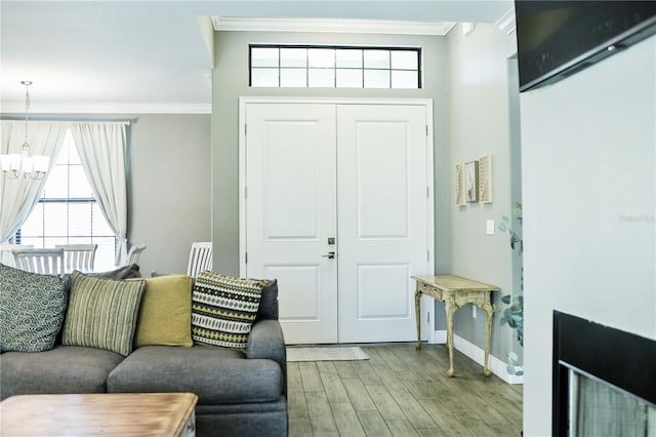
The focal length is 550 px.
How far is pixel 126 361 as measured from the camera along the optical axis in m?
2.77

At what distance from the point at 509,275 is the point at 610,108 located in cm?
242

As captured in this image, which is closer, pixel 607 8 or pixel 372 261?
pixel 607 8

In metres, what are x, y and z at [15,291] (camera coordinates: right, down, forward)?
(-1.73, 0.41, 3.02)

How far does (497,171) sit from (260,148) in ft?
6.94

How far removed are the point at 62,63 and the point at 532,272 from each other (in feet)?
14.6

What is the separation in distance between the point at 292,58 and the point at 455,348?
3.04m

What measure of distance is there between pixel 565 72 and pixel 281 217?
346 centimetres

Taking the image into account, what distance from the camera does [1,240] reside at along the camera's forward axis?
6.56 m

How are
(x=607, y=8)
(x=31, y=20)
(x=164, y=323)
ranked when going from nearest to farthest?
(x=607, y=8), (x=164, y=323), (x=31, y=20)

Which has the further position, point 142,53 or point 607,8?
point 142,53

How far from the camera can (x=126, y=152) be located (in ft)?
22.1

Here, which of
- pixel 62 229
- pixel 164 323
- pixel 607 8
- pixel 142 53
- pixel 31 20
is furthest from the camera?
pixel 62 229

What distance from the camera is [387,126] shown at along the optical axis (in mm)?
5105

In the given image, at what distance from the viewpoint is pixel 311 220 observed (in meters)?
5.01

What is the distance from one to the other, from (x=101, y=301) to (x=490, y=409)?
2.37 metres

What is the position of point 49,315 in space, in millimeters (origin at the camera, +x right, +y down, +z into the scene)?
(-1529, 532, 2996)

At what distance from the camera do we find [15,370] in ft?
8.76

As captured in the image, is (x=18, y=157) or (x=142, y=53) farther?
(x=18, y=157)

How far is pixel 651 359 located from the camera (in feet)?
4.49

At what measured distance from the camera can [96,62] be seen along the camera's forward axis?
15.8 ft

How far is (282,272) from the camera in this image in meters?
4.98

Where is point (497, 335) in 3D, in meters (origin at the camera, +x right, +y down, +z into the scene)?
(1.26, 0.87, 4.05)
